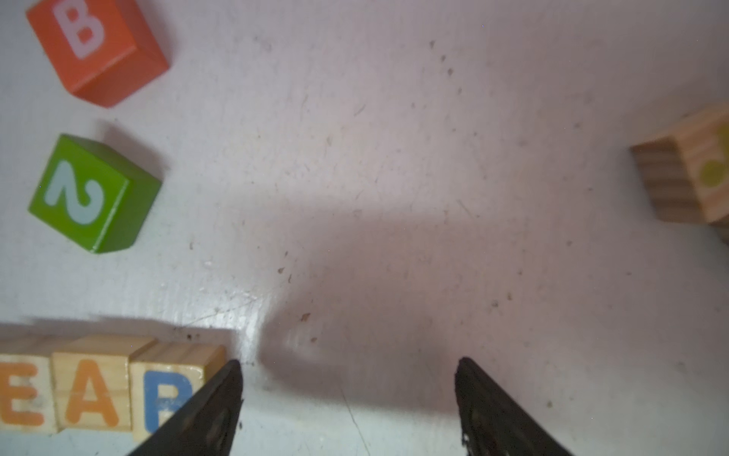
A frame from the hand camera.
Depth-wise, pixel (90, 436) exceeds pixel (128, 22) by 25 mm.
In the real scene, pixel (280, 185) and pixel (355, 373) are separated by 78 mm, point to point.
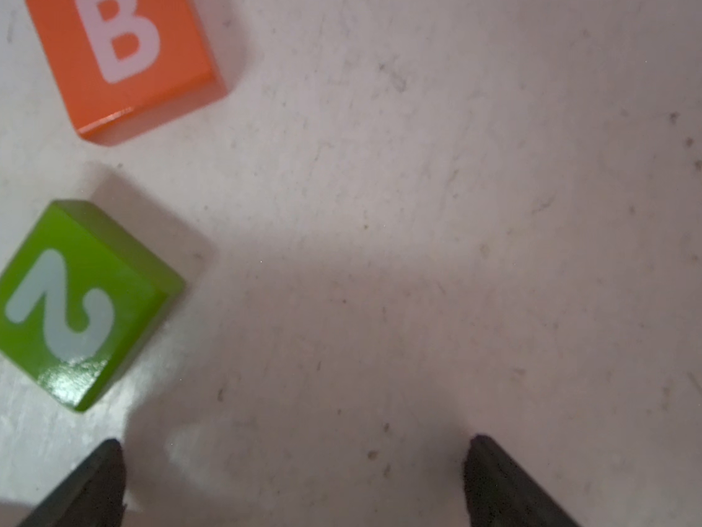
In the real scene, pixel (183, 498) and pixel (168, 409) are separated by 21 mm, point to point.
